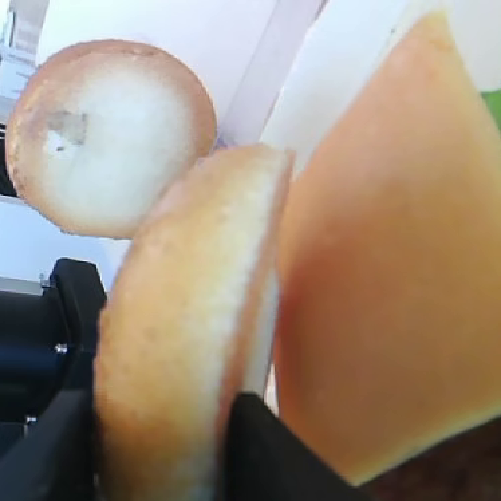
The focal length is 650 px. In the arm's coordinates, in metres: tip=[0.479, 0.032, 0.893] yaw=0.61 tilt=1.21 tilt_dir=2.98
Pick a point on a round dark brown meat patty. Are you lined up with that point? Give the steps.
Round dark brown meat patty: at (496, 494)
Going straight down, the gripper lands at: (368, 450)
Gap right in the image ≈ 0.023 m
Gap up in the image ≈ -0.010 m
Image right, in the arm's axes = (cos(yaw), sin(yaw)) = (cos(0.61), sin(0.61)) = (0.820, 0.573)
Image up, in the arm's axes = (-sin(yaw), cos(yaw)) = (-0.573, 0.820)
Move = gap right * image right + gap up * image up = 0.023 * (0.820, 0.573) + (-0.010) * (-0.573, 0.820) = (0.025, 0.005) m
Goal = tip + move = (0.479, 0.032) + (0.025, 0.005) = (0.504, 0.037) m
Length of the move = sqrt(0.025^2 + 0.005^2) = 0.025 m
Lined up (within 0.02 m)? 0.025 >= 0.02, so no
